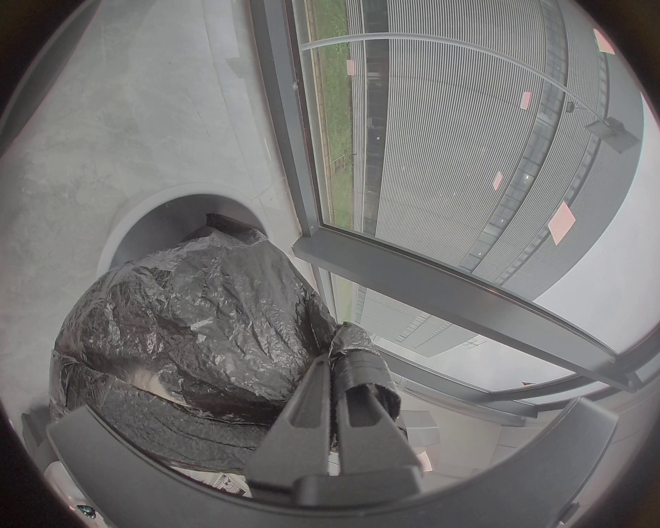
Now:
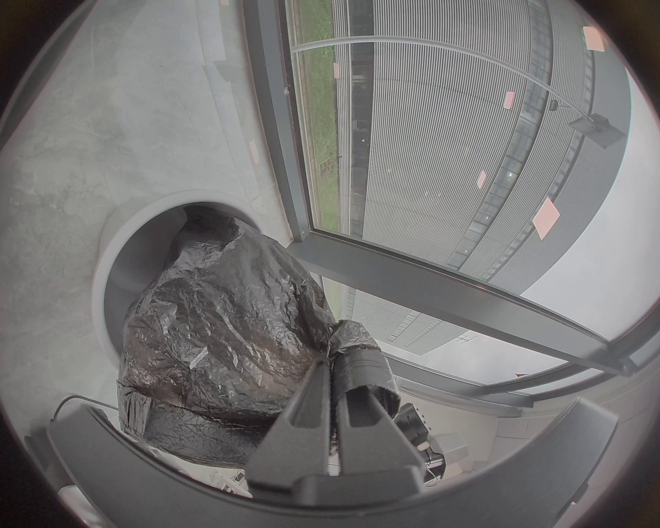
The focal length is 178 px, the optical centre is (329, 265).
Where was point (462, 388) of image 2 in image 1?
[467, 394]
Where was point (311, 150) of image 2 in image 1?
[324, 146]
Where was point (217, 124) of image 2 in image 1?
[229, 119]
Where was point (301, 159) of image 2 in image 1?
[314, 155]
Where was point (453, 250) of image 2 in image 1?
[467, 252]
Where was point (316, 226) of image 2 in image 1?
[326, 222]
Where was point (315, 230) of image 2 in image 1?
[324, 226]
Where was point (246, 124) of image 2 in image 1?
[259, 119]
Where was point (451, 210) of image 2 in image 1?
[466, 211]
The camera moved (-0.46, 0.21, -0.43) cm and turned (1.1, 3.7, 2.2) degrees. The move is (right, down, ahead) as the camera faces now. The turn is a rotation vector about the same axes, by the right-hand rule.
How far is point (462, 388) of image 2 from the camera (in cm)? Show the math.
In image 1: (467, 394)
Lens distortion: too large to triangulate
Estimated depth: about 131.7 cm
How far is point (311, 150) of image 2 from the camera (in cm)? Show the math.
In image 1: (324, 146)
Lens distortion: too large to triangulate
Estimated depth: about 46.9 cm
